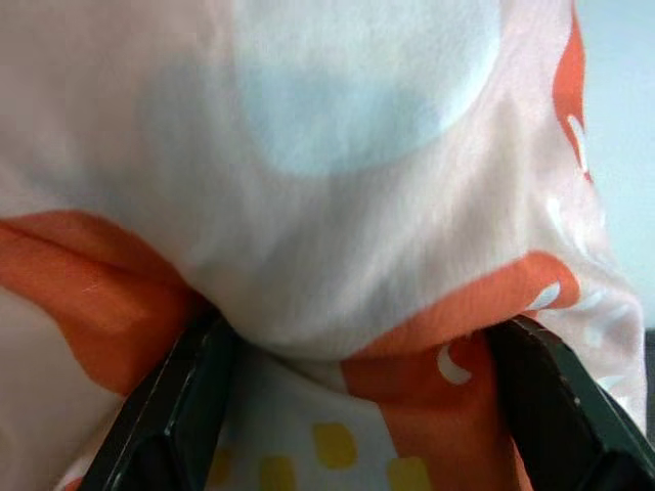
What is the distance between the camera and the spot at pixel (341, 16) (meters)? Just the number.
0.061

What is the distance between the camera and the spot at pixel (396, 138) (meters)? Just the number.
0.063

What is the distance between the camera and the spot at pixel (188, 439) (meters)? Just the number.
0.071

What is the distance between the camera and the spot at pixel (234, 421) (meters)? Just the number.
0.091

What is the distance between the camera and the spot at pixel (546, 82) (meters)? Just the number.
0.086

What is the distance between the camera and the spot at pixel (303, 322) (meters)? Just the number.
0.072

